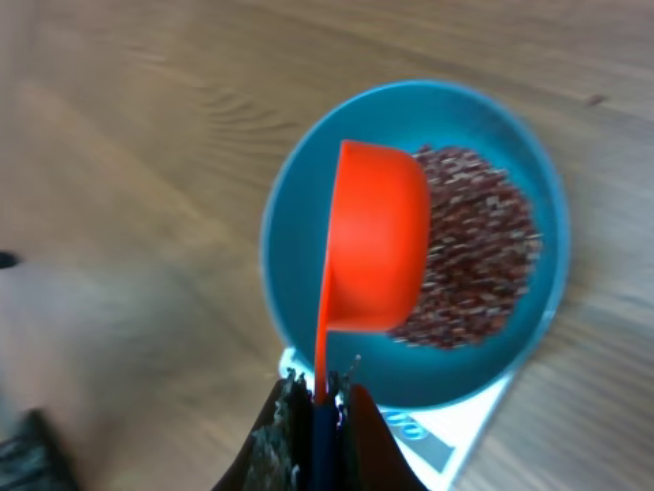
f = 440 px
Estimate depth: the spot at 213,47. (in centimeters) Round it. 47 centimeters.
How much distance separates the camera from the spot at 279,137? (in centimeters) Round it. 41 centimeters.
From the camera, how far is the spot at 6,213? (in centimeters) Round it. 72 centimeters.
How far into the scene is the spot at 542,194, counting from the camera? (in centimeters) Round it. 22 centimeters.
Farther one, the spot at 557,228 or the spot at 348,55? The spot at 348,55.
